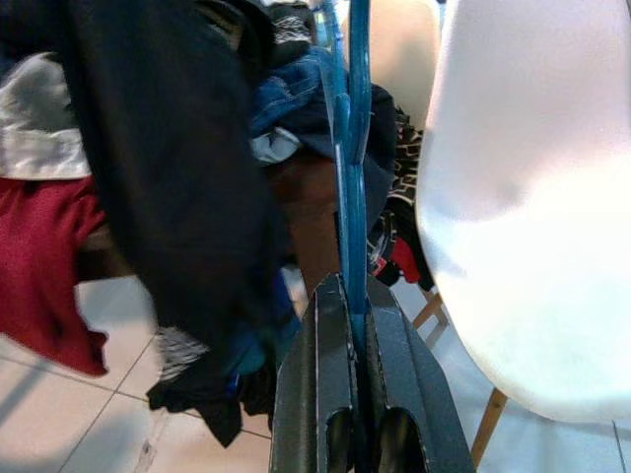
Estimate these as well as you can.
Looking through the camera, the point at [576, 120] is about 572 mm away.
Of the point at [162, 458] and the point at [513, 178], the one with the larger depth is the point at [162, 458].
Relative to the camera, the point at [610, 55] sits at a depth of 529 mm.
